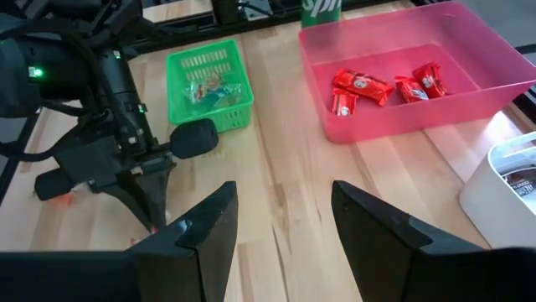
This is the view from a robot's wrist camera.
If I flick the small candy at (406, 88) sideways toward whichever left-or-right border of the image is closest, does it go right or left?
right
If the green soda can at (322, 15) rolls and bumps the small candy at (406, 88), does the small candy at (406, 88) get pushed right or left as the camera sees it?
right
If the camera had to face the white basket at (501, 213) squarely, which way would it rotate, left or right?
right
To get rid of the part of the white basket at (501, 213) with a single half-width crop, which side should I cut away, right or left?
right
